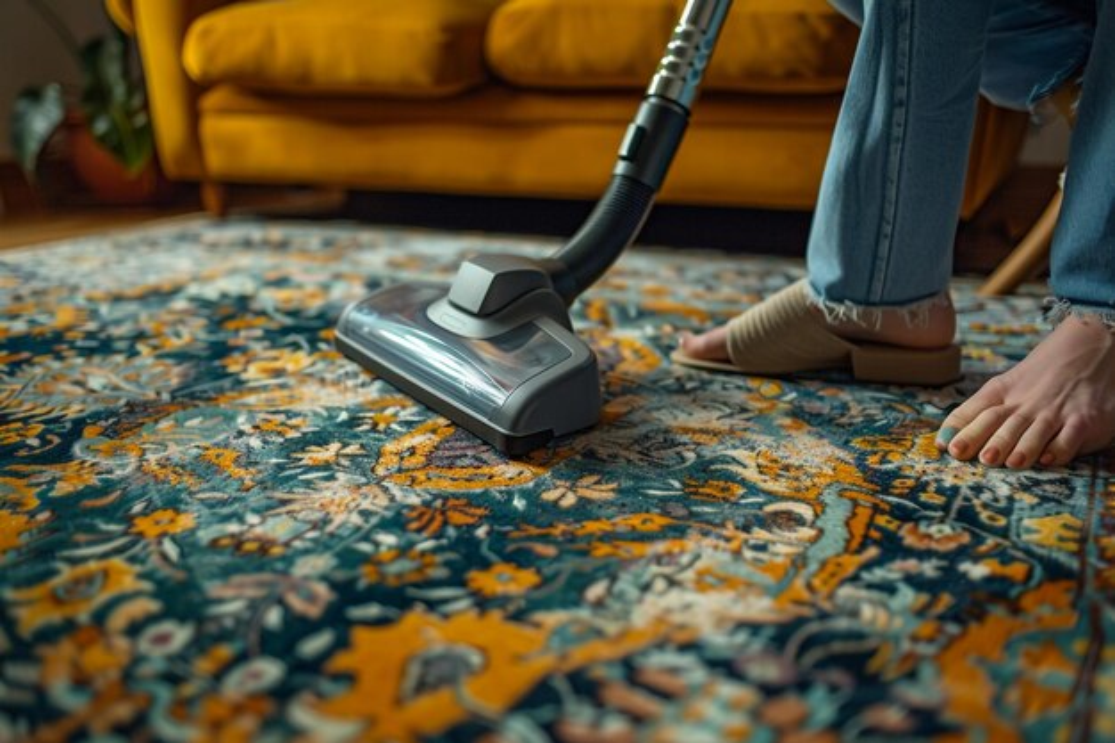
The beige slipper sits 1.3 meters from the camera.
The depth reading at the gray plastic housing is 1.2 meters.
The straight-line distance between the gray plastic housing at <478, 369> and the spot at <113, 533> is 0.3 meters.
